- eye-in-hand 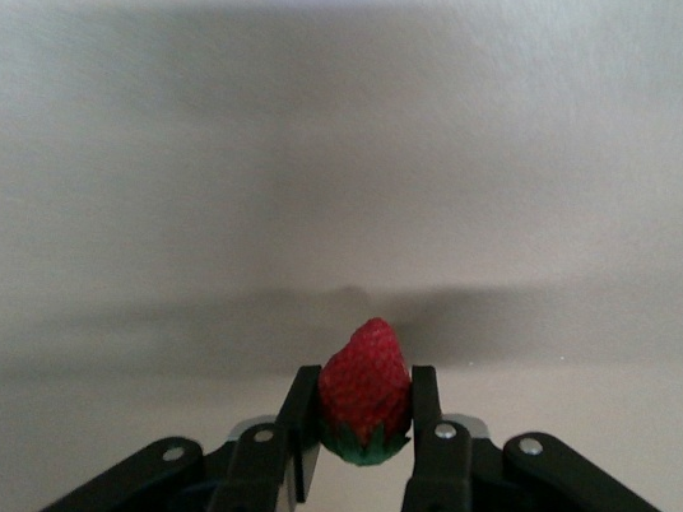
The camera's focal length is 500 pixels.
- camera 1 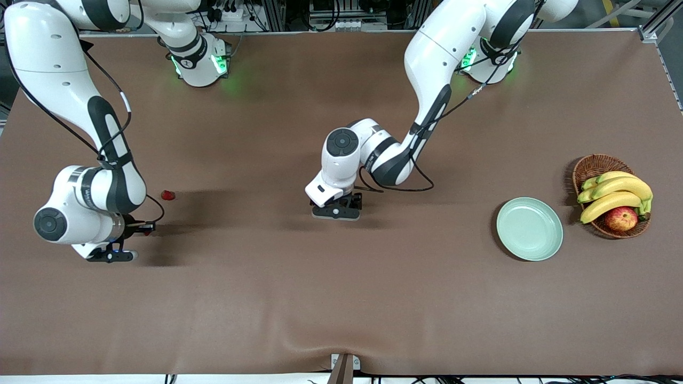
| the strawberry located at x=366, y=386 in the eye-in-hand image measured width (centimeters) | 2.6 |
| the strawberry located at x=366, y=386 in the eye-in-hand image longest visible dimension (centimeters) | 3.9 |
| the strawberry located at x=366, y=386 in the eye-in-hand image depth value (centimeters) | 13.6 |
